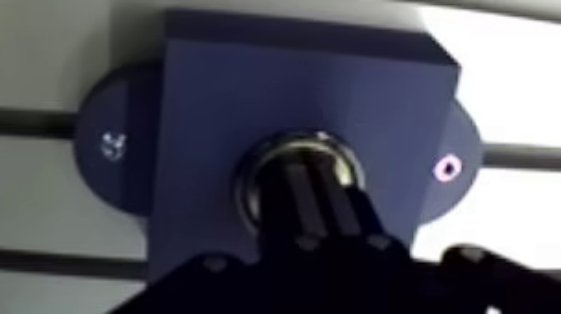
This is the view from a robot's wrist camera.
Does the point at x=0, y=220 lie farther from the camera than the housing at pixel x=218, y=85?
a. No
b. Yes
b.

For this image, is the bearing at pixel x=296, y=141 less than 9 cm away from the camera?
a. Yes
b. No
b.

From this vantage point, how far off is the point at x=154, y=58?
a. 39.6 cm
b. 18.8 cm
b.

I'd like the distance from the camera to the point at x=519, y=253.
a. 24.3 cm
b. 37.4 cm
a.

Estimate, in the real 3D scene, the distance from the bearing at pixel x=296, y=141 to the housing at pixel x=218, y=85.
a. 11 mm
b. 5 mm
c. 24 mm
c.

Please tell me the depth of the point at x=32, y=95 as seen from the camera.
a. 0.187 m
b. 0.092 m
a.

